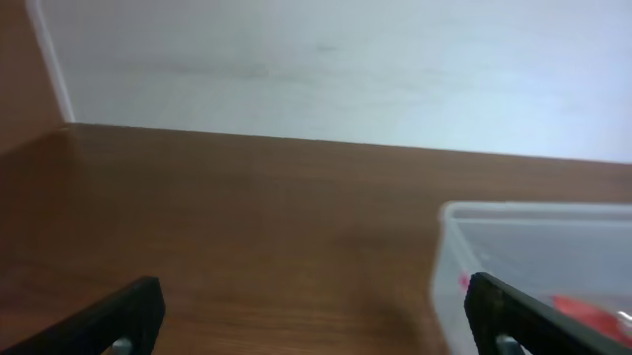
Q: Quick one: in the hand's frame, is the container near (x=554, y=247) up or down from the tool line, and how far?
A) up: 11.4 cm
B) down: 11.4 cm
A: B
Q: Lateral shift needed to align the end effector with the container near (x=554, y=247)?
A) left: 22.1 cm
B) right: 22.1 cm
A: B
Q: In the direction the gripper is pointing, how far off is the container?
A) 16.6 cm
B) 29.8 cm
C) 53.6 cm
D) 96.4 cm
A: A
